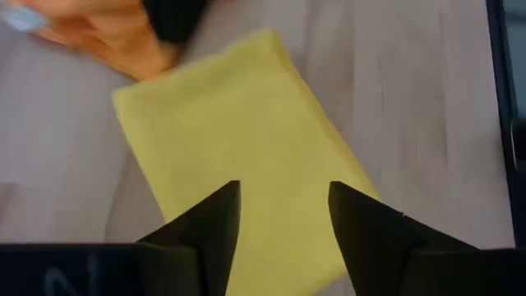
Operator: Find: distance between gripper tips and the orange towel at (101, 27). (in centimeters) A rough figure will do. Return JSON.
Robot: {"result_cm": 21}
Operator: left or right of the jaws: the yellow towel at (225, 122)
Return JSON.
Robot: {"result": "left"}
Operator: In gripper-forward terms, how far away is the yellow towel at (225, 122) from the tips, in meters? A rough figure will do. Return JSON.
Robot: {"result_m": 0.11}
